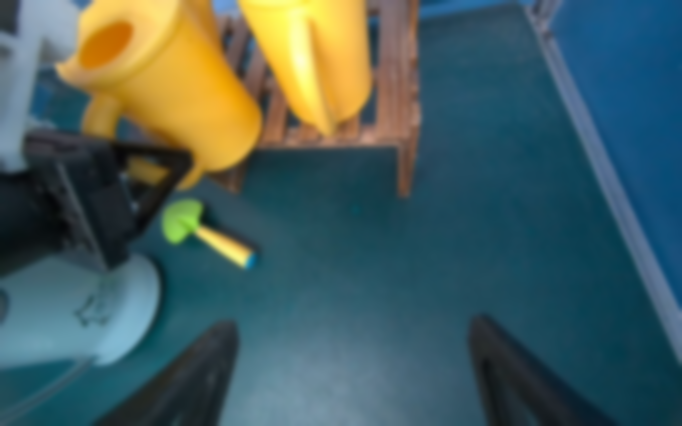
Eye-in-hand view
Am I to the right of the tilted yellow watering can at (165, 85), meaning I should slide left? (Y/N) Y
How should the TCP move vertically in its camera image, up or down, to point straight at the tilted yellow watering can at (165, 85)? Up
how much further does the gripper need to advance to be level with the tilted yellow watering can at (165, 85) Approximately 12.1 centimetres
